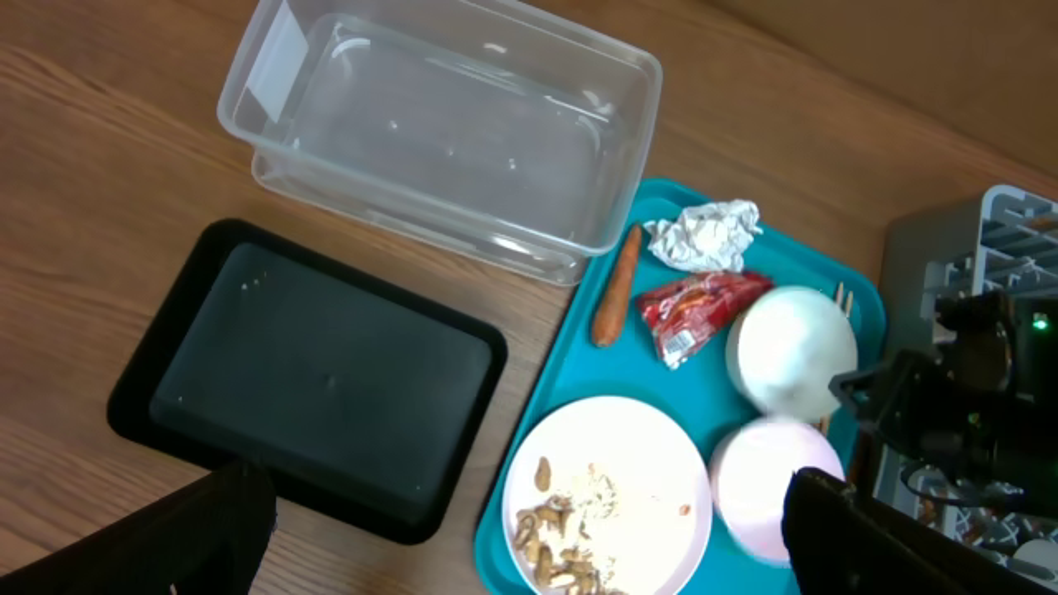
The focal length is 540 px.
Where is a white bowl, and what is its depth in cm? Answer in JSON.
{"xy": [791, 339], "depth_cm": 48.7}
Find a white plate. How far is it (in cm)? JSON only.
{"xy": [607, 432], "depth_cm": 48.3}
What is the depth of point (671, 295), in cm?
49.9
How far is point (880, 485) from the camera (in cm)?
48.5
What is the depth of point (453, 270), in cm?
49.9
